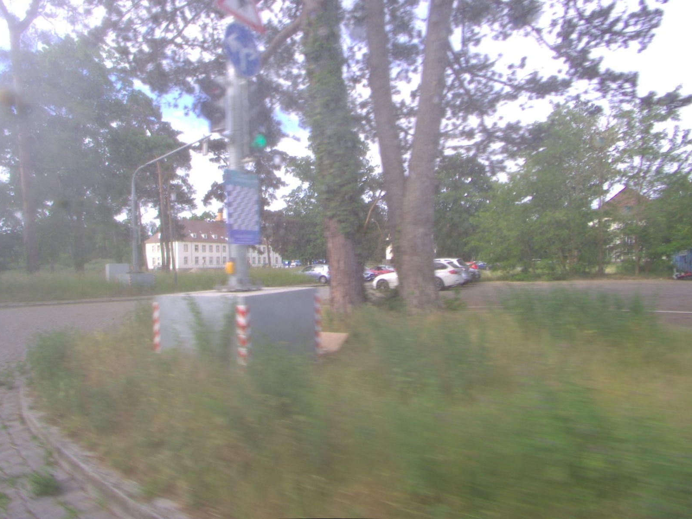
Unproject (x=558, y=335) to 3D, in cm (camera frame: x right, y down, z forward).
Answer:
(264, 92, 540)

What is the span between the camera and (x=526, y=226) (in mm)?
26713

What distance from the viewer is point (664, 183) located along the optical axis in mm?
22310

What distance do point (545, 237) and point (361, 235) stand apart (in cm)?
1952

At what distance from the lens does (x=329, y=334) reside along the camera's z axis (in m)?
6.48

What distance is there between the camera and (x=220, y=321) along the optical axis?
4.31 metres

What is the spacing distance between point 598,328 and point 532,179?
2266 centimetres

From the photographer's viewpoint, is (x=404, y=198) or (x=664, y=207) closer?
(x=404, y=198)

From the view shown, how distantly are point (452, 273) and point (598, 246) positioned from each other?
14.9 meters

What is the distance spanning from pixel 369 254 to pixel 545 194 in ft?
70.1

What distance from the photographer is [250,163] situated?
510cm

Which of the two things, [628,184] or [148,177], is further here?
[148,177]

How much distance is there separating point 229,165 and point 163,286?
64.9 feet

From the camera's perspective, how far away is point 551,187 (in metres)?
24.0

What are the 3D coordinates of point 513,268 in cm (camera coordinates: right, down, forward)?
(1134, 60, 2936)

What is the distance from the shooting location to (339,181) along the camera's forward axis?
7.69 metres

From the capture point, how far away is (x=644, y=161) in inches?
1025

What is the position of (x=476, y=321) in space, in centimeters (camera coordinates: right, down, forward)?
(208, 96, 689)

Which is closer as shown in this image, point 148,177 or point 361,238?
point 361,238

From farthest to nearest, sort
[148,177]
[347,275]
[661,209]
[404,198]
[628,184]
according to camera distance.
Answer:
1. [148,177]
2. [628,184]
3. [661,209]
4. [404,198]
5. [347,275]

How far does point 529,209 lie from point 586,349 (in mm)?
21974

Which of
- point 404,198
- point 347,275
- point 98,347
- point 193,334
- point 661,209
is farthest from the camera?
point 661,209

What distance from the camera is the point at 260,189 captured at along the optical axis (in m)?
5.29
